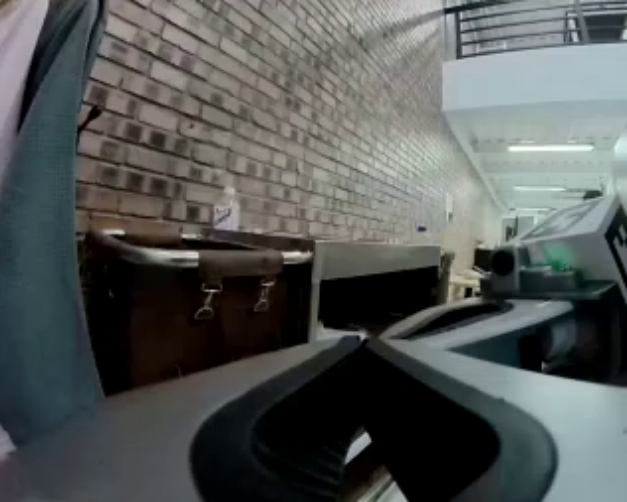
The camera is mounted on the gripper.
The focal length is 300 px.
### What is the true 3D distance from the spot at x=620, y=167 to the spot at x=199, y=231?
~232 centimetres

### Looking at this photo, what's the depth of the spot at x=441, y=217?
~304 centimetres

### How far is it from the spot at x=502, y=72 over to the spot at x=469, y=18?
~100 centimetres

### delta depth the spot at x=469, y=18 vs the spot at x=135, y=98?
~190 centimetres

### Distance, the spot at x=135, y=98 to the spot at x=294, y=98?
~63 centimetres

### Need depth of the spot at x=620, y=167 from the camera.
~124 centimetres

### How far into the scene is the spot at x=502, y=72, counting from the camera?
~231 centimetres

